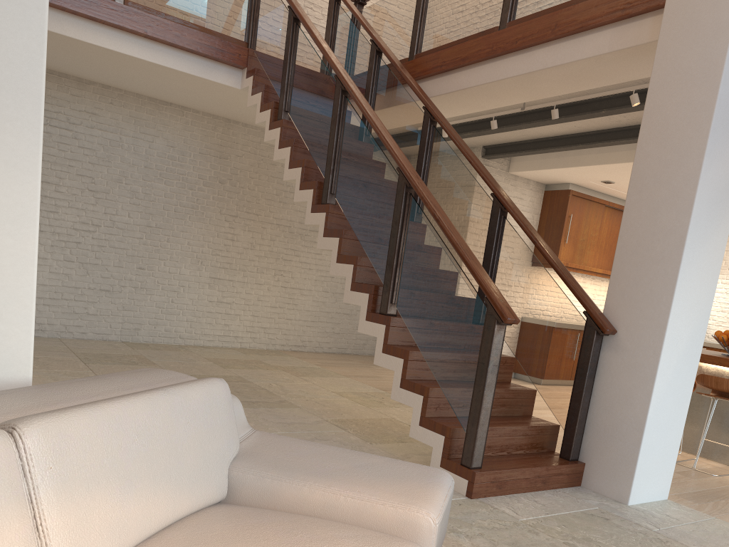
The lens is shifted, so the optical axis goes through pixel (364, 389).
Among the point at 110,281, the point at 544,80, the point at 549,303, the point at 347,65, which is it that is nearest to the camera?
the point at 549,303

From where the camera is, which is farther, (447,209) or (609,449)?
(447,209)

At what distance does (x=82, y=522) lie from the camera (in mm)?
1382

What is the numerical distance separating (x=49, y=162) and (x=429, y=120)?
4254 mm

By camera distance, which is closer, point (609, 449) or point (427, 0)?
point (609, 449)

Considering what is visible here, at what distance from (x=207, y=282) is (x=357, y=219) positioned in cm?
394

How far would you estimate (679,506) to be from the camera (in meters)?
3.95

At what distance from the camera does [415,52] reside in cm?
594

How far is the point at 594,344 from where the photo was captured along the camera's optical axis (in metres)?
3.94

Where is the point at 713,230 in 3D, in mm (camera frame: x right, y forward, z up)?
(2069, 3678, 941)

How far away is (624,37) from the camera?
411cm

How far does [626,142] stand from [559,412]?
151 inches

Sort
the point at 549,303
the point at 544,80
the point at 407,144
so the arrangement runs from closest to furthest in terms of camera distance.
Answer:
the point at 549,303
the point at 544,80
the point at 407,144

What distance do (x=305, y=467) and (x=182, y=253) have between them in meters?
6.36

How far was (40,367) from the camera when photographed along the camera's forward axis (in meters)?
5.45

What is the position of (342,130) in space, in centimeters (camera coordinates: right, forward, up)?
(-17, 481, 200)

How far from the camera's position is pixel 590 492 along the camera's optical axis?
3.99 metres

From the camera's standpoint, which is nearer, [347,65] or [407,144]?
[407,144]

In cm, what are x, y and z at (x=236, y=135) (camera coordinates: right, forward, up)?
(-161, 781, 319)

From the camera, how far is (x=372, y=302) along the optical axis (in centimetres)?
437

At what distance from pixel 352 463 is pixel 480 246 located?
3.13m

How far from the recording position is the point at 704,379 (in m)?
4.99

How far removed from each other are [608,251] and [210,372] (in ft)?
20.7
